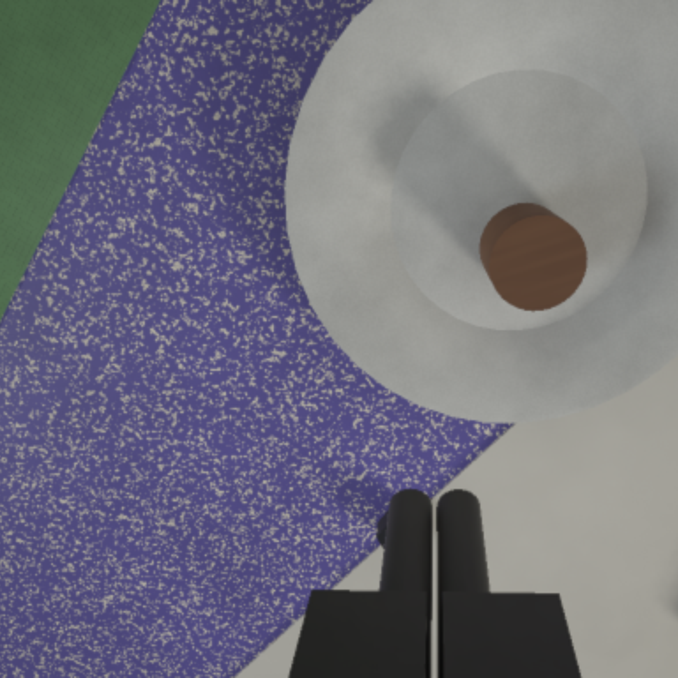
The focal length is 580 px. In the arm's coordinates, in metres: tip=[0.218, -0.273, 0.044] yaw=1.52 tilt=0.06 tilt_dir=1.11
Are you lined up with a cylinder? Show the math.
Cylinder: pixel (532, 256)
Where the gripper would land: (422, 358)
Error right in the picture ~ 0.037 m
Error up in the picture ~ 0.046 m
Picture right, in the arm's axes = (cos(yaw), sin(yaw)) = (cos(1.52), sin(1.52)) = (0.051, 0.999)
Picture up, in the arm's axes = (-sin(yaw), cos(yaw)) = (-0.999, 0.051)
Move = error right * picture right + error up * picture up = 0.037 * (0.051, 0.999) + 0.046 * (-0.999, 0.051) = (-0.044, 0.039) m
Target = tip + move = (0.218, -0.273) + (-0.044, 0.039) = (0.174, -0.234) m
Distance to move = sqrt((-0.044)**2 + 0.039**2) = 0.059 m
Lined up (within 0.02 m)? 0.059 >= 0.02, so no
